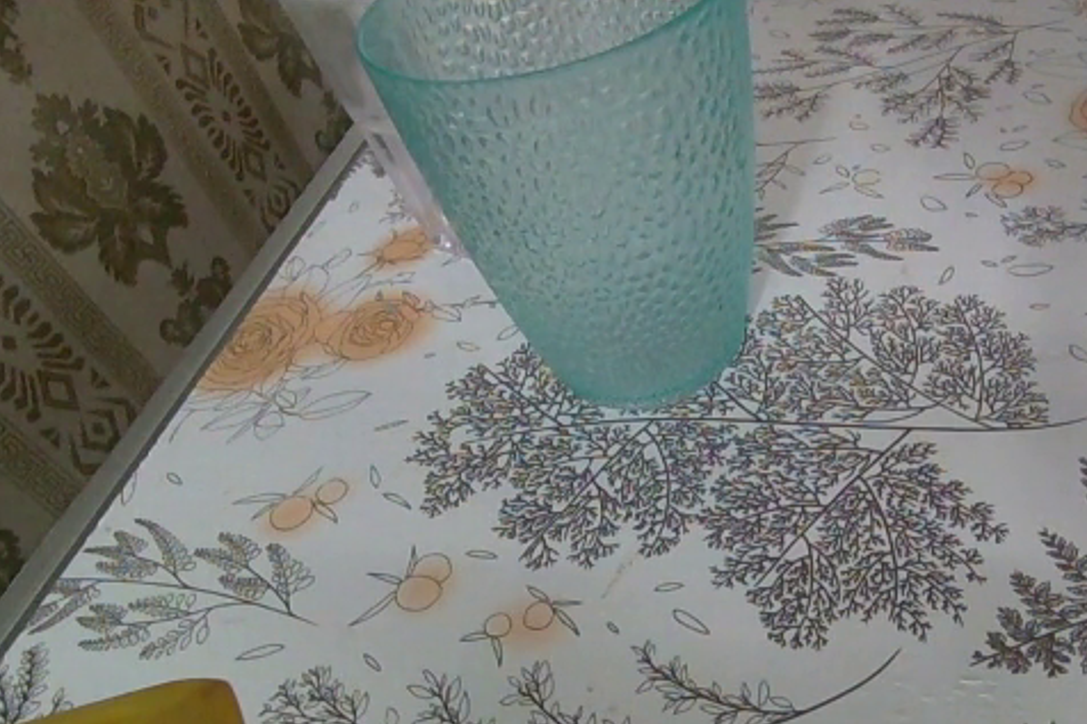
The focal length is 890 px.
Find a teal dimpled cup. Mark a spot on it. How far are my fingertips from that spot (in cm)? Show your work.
Where the fingertips would meet: at (687, 717), depth: about 9.4 cm
Teal dimpled cup: at (572, 140), depth: about 15.7 cm
Ahead = object depth - fingertip depth = 15.7 - 9.4 = 6.3 cm
Right of the fingertips: about -1.9 cm
Down from the fingertips: about -7.9 cm
Straight-line distance = sqrt(ahead^2 + right^2 + down^2) = sqrt(6.3^2 + (-1.9)^2 + (-7.9)^2) = 10.3 cm
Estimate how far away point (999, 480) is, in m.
0.19
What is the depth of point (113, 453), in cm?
33.2
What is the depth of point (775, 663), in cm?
17.3
